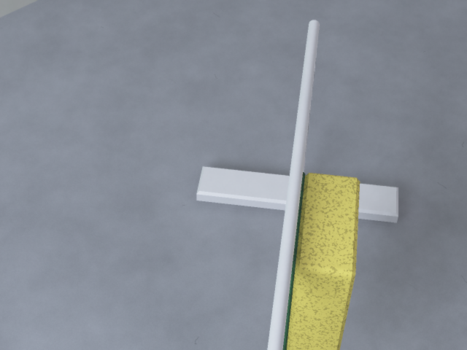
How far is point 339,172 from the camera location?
0.665 metres

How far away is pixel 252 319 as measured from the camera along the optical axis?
574 millimetres

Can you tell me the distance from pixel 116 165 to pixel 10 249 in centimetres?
11.3

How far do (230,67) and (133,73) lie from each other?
0.299 feet

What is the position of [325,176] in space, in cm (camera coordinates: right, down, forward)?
(5.0, 0.1, 43.8)

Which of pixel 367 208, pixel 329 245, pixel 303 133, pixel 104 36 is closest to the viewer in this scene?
pixel 329 245

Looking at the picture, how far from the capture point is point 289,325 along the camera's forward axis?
0.445m

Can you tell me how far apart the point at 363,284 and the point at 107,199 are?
0.704ft

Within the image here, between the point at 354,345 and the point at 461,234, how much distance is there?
135 millimetres

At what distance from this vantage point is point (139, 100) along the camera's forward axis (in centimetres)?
72.1

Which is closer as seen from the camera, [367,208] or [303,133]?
[303,133]

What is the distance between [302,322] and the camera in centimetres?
43.7

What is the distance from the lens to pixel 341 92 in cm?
72.8

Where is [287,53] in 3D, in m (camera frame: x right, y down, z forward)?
(0.051, -0.117, 0.763)

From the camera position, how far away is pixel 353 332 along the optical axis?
567 mm

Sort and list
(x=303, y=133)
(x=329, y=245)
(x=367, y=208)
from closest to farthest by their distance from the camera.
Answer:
(x=329, y=245)
(x=303, y=133)
(x=367, y=208)

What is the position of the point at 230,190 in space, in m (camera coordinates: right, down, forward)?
(-0.003, 0.013, 0.636)

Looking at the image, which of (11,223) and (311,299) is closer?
(311,299)

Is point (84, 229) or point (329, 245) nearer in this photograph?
point (329, 245)

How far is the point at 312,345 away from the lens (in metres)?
0.454

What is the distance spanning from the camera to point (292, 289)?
417 mm

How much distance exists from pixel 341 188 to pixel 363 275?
18.3 centimetres

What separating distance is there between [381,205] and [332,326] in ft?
0.686
